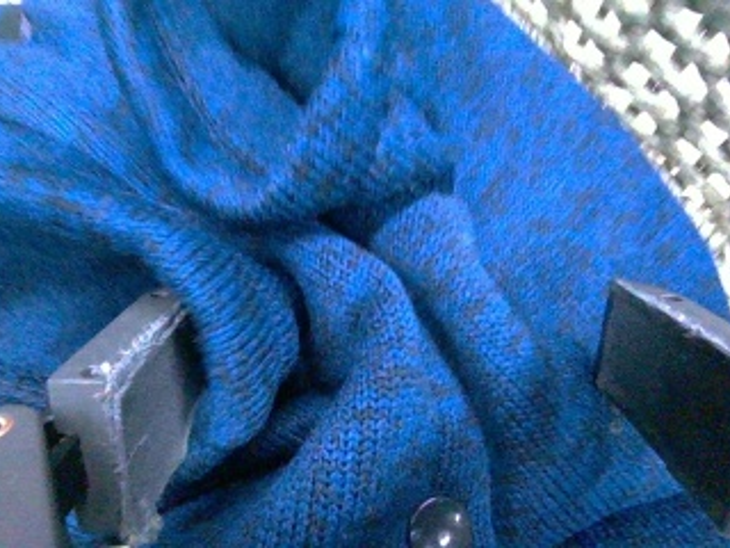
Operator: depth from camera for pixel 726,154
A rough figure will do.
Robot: 13 cm.
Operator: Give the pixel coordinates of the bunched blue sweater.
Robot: 359,263
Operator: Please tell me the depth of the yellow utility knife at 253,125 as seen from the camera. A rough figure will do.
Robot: No yellow utility knife in this image.
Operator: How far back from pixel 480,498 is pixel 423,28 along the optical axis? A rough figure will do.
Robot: 4 cm.
